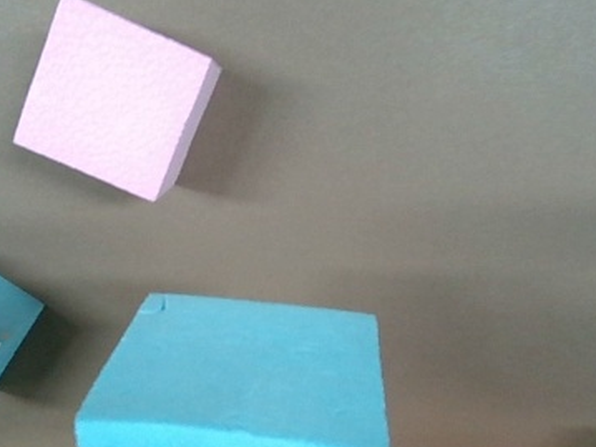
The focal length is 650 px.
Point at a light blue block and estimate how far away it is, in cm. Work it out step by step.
Pixel: (231, 411)
Opposite edges: (82, 405), (386, 420)
Apparent size = sqrt((386 - 82)^2 + (420 - 405)^2) = 304 px
Actual size: about 6.1 cm
Depth = focal length * actual size / apparent size = 650 * 6.1 / 304 = 13.0 cm
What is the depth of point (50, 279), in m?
0.330
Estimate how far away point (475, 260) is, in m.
0.332
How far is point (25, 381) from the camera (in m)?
0.345
